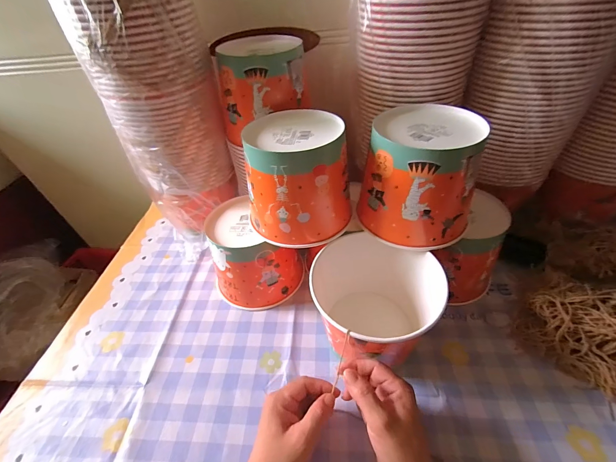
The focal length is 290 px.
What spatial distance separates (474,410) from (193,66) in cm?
59.8

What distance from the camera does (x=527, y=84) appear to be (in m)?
0.370

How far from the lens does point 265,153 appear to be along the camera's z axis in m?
0.347

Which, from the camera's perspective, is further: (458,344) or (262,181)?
(458,344)

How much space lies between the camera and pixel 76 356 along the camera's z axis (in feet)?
1.478

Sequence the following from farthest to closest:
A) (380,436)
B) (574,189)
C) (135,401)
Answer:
(574,189)
(135,401)
(380,436)

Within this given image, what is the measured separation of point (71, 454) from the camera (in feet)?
1.163

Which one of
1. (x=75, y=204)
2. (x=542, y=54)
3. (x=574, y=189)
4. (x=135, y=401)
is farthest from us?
(x=75, y=204)

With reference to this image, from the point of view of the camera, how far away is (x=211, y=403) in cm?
38.6

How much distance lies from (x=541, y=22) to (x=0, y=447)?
844 mm

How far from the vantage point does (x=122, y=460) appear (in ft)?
1.132

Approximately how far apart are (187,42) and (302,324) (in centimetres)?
44.2

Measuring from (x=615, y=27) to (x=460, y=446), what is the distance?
0.509m

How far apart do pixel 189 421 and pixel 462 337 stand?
0.400 metres

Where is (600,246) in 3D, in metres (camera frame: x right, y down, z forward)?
(0.460, 0.024, 0.450)

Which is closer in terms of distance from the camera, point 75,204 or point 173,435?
point 173,435

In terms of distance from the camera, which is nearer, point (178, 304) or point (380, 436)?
point (380, 436)

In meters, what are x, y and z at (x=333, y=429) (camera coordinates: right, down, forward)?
(0.031, 0.247, 0.355)

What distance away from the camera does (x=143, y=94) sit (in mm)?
382

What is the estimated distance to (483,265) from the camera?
0.416 m

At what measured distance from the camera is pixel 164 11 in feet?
1.152

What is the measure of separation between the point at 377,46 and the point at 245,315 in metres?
0.449

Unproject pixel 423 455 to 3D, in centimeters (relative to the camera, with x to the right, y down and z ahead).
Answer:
(11.2, 21.7, 27.6)
